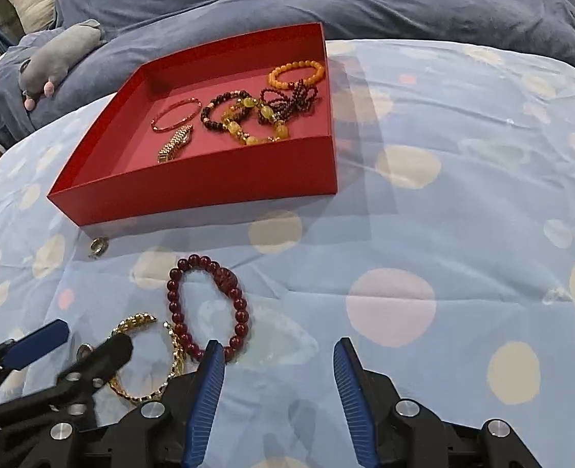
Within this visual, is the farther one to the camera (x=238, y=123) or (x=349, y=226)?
(x=238, y=123)

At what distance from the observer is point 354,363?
97mm

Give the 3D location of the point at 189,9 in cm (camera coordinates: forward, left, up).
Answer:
(95.6, 36.1, 87.9)

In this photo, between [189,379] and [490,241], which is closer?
[189,379]

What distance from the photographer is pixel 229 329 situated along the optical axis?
0.171 m

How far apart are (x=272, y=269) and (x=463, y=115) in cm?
22.0

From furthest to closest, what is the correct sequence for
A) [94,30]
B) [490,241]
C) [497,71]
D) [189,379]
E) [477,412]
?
1. [94,30]
2. [497,71]
3. [490,241]
4. [477,412]
5. [189,379]

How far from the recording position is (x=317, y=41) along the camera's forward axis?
1.069 feet

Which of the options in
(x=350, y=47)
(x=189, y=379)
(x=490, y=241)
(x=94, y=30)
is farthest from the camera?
(x=94, y=30)

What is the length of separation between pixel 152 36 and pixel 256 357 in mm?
1067

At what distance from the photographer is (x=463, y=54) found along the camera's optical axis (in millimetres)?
319

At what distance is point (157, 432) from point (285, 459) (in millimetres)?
90

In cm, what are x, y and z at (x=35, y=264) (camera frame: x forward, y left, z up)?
(24.8, 25.6, -2.2)

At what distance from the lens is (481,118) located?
23.6cm

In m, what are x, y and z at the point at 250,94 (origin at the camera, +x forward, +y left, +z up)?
(0.322, 0.039, 0.154)

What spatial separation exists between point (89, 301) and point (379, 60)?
0.382m

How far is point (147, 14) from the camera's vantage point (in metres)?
1.030

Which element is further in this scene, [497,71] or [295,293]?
[497,71]

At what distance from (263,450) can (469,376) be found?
0.110 meters

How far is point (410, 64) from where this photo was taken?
309 millimetres

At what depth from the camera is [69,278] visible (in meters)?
0.223

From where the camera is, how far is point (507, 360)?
12.7cm

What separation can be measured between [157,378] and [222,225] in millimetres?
110
